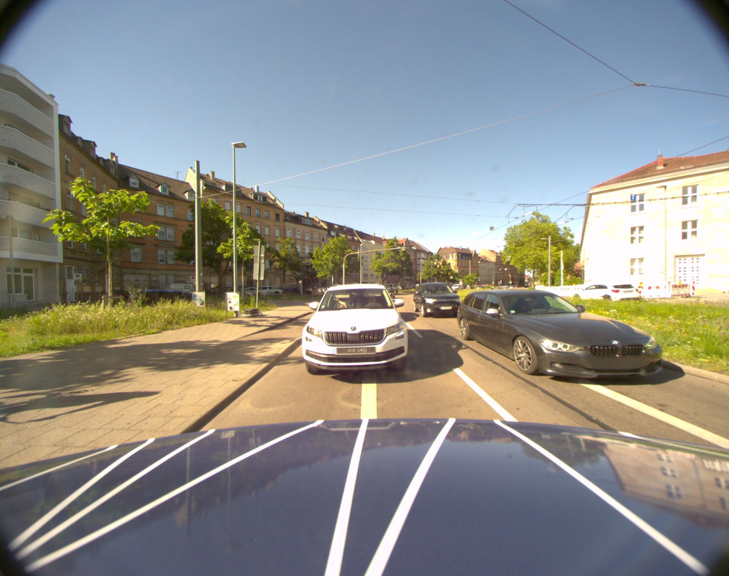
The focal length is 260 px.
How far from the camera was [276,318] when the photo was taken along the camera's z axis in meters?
13.7

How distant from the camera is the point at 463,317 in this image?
23.5 feet

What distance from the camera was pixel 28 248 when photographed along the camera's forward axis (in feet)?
67.8

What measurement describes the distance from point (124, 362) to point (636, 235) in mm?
42837

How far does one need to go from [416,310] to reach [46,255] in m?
31.6

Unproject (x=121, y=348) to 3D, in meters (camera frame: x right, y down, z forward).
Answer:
(-6.38, 1.49, 6.67)

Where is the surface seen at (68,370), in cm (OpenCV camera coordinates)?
(-576, 154, 495)

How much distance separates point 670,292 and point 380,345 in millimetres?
26130

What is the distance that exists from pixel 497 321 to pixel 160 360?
7315mm

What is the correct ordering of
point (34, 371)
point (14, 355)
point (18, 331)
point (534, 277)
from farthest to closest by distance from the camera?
1. point (534, 277)
2. point (18, 331)
3. point (14, 355)
4. point (34, 371)

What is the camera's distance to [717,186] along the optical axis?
24874mm

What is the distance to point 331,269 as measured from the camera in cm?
3623

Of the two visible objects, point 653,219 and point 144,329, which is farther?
point 653,219

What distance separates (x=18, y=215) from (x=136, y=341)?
2513 centimetres

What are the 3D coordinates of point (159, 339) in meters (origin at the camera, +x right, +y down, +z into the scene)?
(-6.28, 1.47, 7.79)

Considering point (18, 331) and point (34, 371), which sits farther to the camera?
point (18, 331)

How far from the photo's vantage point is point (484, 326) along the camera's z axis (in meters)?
5.61

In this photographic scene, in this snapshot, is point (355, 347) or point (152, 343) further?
point (152, 343)

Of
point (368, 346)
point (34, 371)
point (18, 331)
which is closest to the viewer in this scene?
point (368, 346)

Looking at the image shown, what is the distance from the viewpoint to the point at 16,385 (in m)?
4.21

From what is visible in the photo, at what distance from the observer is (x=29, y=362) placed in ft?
17.6

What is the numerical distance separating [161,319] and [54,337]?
2.49 metres

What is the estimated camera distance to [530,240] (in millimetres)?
63252
